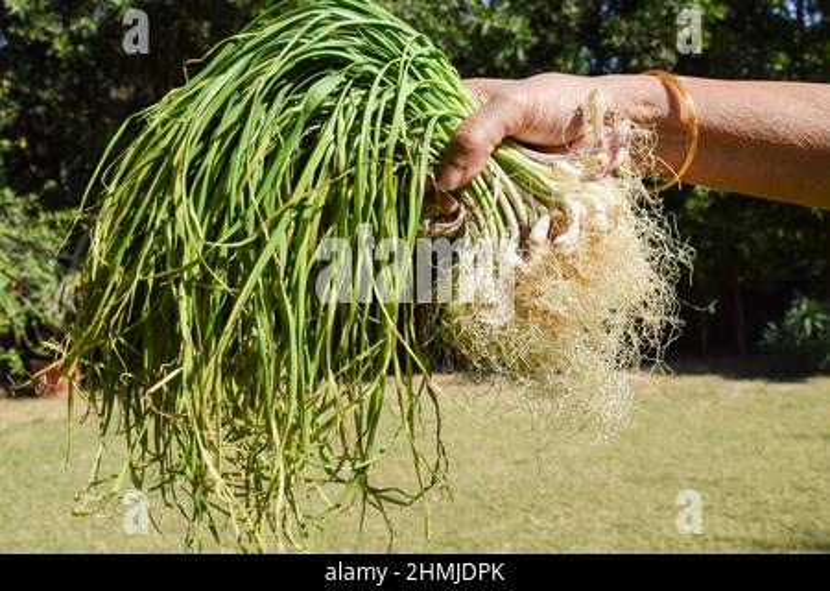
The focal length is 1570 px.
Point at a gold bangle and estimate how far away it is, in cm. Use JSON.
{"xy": [690, 126], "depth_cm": 92.1}
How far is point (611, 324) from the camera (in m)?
0.895
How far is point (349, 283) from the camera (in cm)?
79.1
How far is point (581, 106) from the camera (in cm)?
86.4
